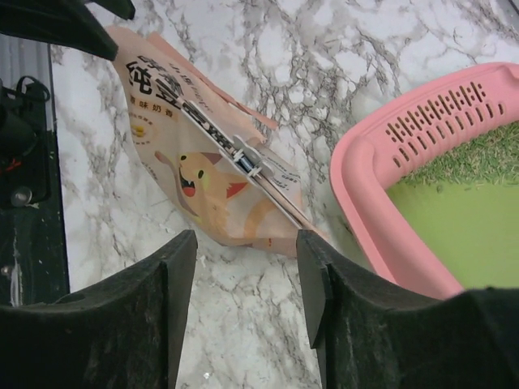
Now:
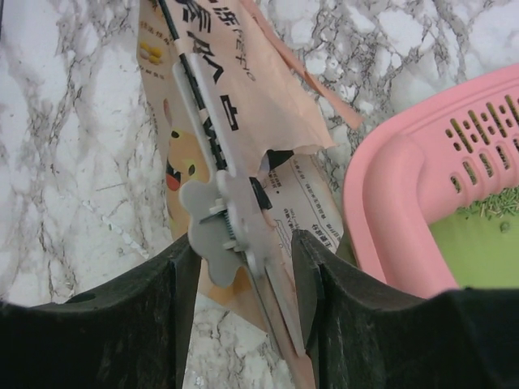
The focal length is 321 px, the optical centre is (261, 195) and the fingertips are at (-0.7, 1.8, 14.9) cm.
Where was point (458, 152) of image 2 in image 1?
[395, 143]
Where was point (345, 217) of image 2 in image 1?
[336, 197]
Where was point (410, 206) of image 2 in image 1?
[370, 178]
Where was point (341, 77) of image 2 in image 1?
[315, 102]
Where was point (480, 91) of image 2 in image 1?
[405, 103]
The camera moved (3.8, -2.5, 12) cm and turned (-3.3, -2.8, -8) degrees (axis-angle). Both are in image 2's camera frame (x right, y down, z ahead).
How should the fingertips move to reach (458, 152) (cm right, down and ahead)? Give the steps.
Match in image 1: (395, 143)
Lens distortion: small
Corrected for the turn = (395, 143) rotated by (3.3, 2.8, 8) degrees = (423, 143)
Disparity in x = 423 − 458 = -35 px
Pixels from centre = 423 − 261 = 162 px
Depth = (focal length × move right − pixels from centre × move ahead) ÷ disparity = (321 × 3.8 − 162 × 12) ÷ (-35) = (1219.8 − 1944) ÷ (-35) = -724.2 ÷ (-35) = 20.7 cm
Right of the camera ≈ 13.0 cm
Down from the camera ≈ -2.8 cm
From the fingertips = (right, down, depth) − fingertips = (13.0, -2.8, 20.7) − (-0.7, 1.8, 14.9) = (13.7, -4.6, 5.8) cm
Is that point where the fingertips would close? no
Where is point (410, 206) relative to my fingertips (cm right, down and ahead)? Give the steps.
Match in image 1: (370, 178)
Lens distortion: small
Corrected for the turn = (370, 178) rotated by (3.3, 2.8, 8) degrees = (391, 176)
Disparity in y = 176 − 206 = -30 px
Pixels from centre = 176 − 195 = -19 px
Depth = (focal length × move down − pixels from centre × move ahead) ÷ disparity = (321 × (-2.5) − (-19) × 12) ÷ (-30) = (-802.5 − (-228)) ÷ (-30) = -574.5 ÷ (-30) = 19.1 cm
Right of the camera = (x − centre x) × depth ÷ focal length = (410 − 261) × 19.1 ÷ 321 = 8.9 cm
Down from the camera = (y − centre y) × depth ÷ focal length = (206 − 195) × 19.1 ÷ 321 = 0.7 cm
From the fingertips = (right, down, depth) − fingertips = (8.9, 0.7, 19.1) − (-0.7, 1.8, 14.9) = (9.6, -1.1, 4.2) cm
Is that point where the fingertips would close? no
